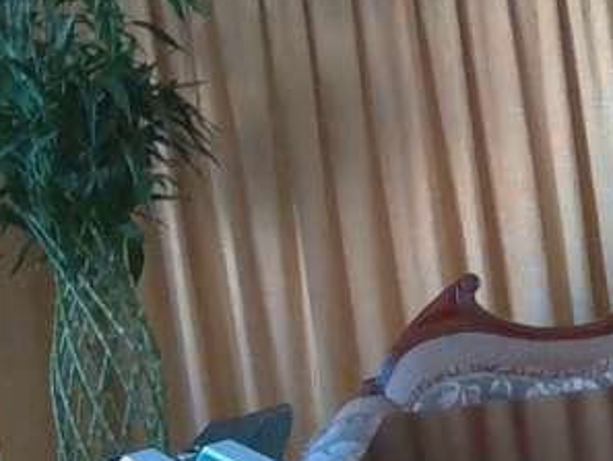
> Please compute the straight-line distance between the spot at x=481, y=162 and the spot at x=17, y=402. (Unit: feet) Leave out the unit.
6.2
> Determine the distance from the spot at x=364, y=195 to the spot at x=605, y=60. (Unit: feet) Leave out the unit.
3.1
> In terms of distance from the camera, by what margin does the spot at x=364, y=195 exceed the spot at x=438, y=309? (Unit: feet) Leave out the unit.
2.0
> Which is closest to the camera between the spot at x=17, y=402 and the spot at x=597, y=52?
spot at x=597, y=52
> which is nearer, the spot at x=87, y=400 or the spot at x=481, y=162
spot at x=87, y=400
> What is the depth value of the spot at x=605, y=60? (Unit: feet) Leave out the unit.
8.7
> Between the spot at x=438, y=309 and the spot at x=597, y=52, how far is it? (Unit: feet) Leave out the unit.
3.7
